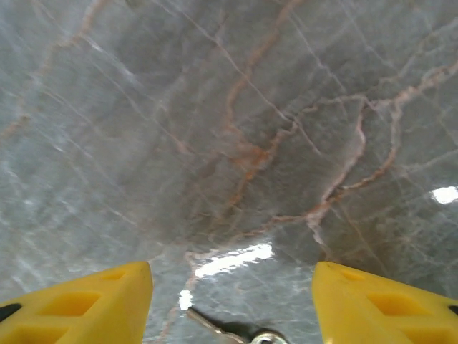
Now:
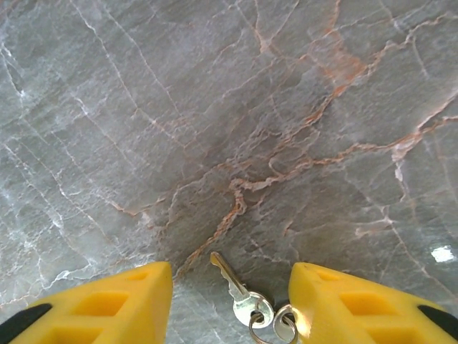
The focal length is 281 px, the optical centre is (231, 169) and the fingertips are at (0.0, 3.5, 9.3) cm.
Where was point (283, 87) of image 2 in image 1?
[203, 176]
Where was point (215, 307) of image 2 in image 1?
out of view
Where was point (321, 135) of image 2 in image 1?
[244, 212]
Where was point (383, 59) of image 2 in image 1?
[278, 144]
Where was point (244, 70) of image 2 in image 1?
[171, 167]
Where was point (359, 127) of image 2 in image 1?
[273, 202]
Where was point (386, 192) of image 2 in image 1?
[311, 254]
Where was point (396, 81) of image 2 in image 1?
[294, 161]
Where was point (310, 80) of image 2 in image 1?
[223, 169]
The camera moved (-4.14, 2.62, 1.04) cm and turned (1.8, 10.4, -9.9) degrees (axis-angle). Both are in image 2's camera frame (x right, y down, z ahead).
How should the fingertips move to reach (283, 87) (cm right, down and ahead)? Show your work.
In image 1: (203, 176)
Lens distortion: small
With the camera's turn undone = (203, 176) rotated by (-1.8, -10.4, 9.9) degrees = (149, 176)
Shift in x = 149 − 283 = -134 px
Pixels from centre = 149 − 231 = -82 px
Depth = (focal length × move right − pixels from centre × move ahead) / shift = (281 × (-4.14) − (-82) × 1.04) / (-134) = (-1163.34 − (-85.28)) / (-134) = -1078.06 / (-134) = 8.0 cm
Right of the camera = (x − centre x) × depth / focal length = (283 − 231) × 8.0 / 281 = 1.5 cm
Down from the camera = (y − centre y) × depth / focal length = (87 − 169) × 8.0 / 281 = -2.3 cm
Offset = (right, down, depth) − fingertips = (1.5, -2.3, 8.0) − (0.0, 3.5, 9.3) = (1.5, -5.8, -1.3) cm
Between the fingers? no
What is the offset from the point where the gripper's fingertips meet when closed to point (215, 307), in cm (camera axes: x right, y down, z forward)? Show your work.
In image 1: out of view, so can't triangulate
Depth by eye ≈ 9.7 cm
Right of the camera = (x − centre x) × depth / focal length = (215 − 231) × 9.7 / 281 = -0.6 cm
Down from the camera = (y − centre y) × depth / focal length = (307 − 169) × 9.7 / 281 = 4.8 cm
Offset = (right, down, depth) − fingertips = (-0.6, 4.8, 9.7) − (0.0, 3.5, 9.3) = (-0.6, 1.3, 0.4) cm
Between the fingers? maybe
